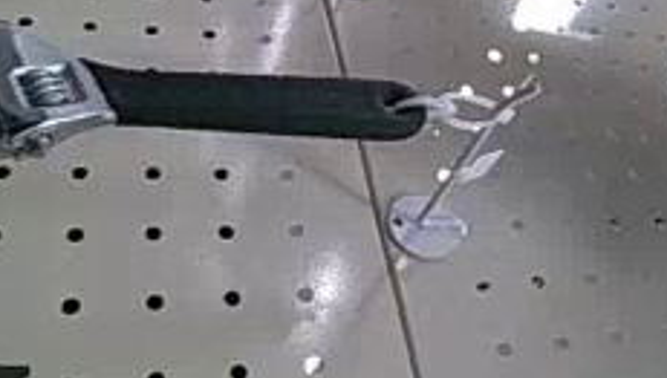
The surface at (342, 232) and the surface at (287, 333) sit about 5.3 cm from each other.
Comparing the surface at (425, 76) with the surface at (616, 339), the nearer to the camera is the surface at (616, 339).
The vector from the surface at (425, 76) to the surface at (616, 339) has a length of 16.3 cm.
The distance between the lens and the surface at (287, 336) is 24.1 cm.
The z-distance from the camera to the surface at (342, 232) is 27.3 cm.
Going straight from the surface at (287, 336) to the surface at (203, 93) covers 10.7 cm.
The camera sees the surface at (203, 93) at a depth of 17.6 cm.
